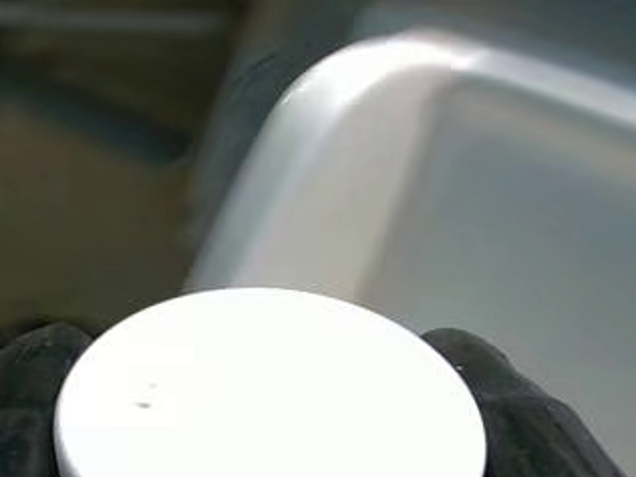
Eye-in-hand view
Operator: Roughly how far is point (316,276) from point (375,63) in the actual scene? Use inches. Return JSON.
Robot: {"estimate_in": 2.0}
Operator: Roughly how far is point (357,331) from point (242,407) in the actual scene? Use inches. Return JSON.
Robot: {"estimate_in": 0.6}
Operator: Roughly how far is point (612,182) from point (351,216) in the actual scene? Use inches. Return JSON.
Robot: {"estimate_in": 2.4}
Operator: Point (612,182) is how far from the camera? Use inches. Return JSON.
Robot: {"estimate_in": 8.1}
